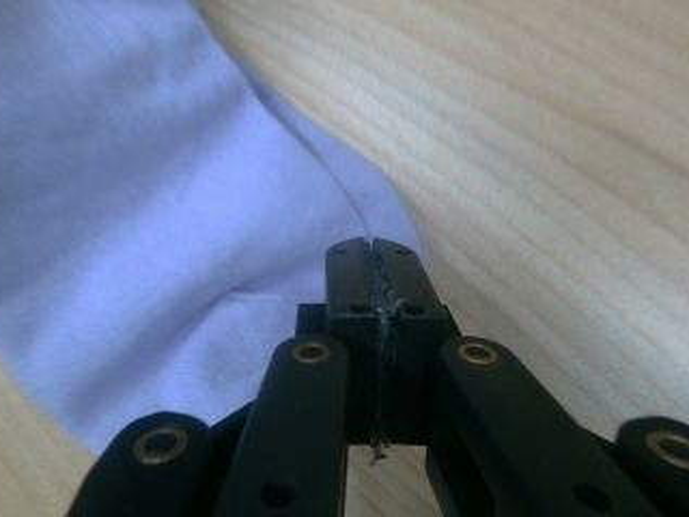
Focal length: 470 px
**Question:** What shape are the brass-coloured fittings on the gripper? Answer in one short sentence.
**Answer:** They are round rings.

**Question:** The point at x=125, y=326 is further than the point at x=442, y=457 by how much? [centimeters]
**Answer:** ~3.2 centimetres

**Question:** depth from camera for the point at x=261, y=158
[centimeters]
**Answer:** ~12.1 centimetres

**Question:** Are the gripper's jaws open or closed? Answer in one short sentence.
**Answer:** The gripper's jaws are closed together.

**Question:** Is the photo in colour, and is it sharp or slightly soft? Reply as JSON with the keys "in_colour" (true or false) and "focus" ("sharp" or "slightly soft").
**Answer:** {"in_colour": true, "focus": "slightly soft"}

